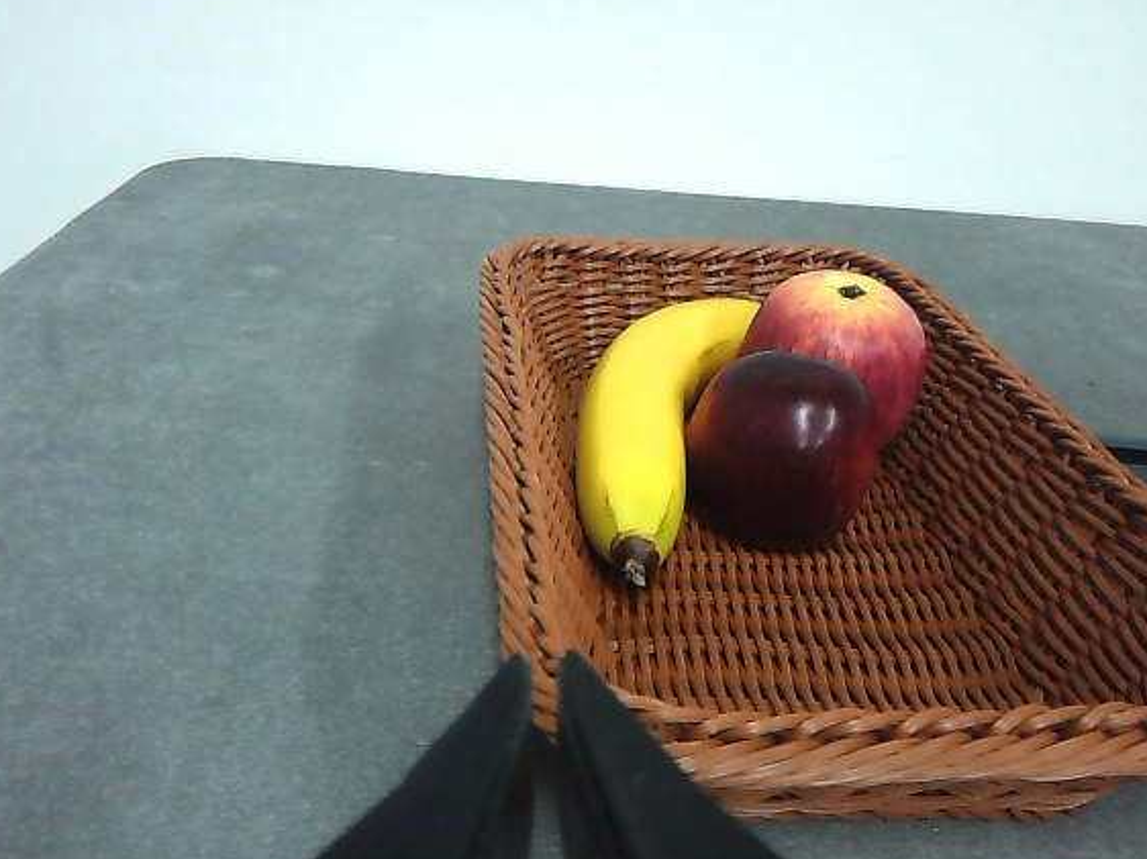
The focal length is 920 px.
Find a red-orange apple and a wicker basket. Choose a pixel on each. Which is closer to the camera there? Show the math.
Red-orange apple: pixel (837, 315), depth ≈ 34.6 cm
Wicker basket: pixel (972, 655), depth ≈ 29.2 cm
Comparison: 29.2 < 34.6
Closer to the camera: wicker basket
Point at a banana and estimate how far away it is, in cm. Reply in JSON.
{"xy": [660, 364], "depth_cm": 35.8}
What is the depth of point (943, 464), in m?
0.350
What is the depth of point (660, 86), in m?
0.680
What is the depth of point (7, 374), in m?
0.417
